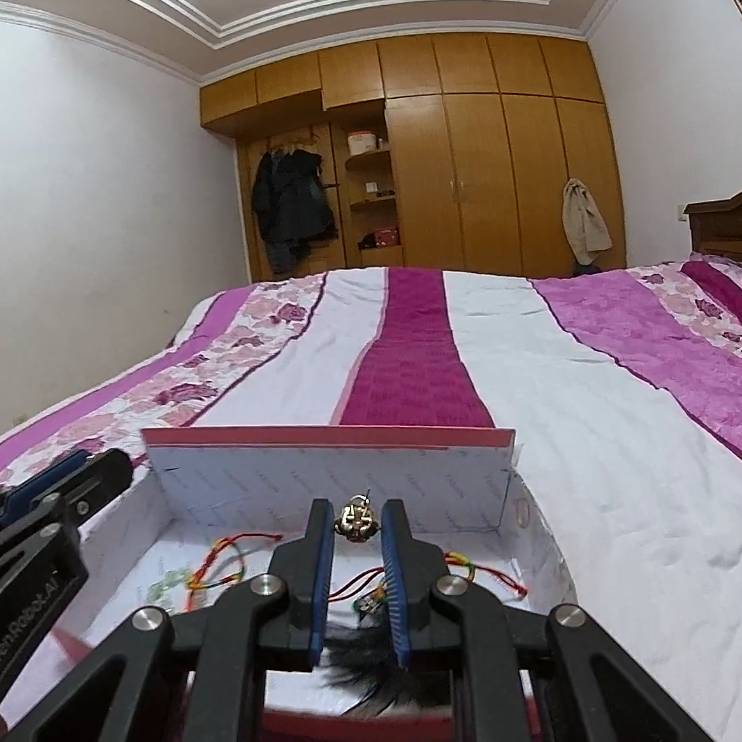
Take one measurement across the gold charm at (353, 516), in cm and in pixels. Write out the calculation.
Physical span ≈ 1.3 cm
Endpoints: (349, 502), (360, 542)
Span in pixels = √((360 - 349)² + (542 - 502)²) = 41 px
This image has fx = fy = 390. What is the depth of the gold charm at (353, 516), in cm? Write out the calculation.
Distance from the camera = focal length × physical span / span in pixels = 390 × 1.3 / 41 = 12.4 cm
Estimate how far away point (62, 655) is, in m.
0.154
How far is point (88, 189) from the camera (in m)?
1.457
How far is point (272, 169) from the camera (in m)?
2.740
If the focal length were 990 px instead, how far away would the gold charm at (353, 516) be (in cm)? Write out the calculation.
Distance from the camera = focal length × physical span / span in pixels = 990 × 1.3 / 41 = 31.4 cm
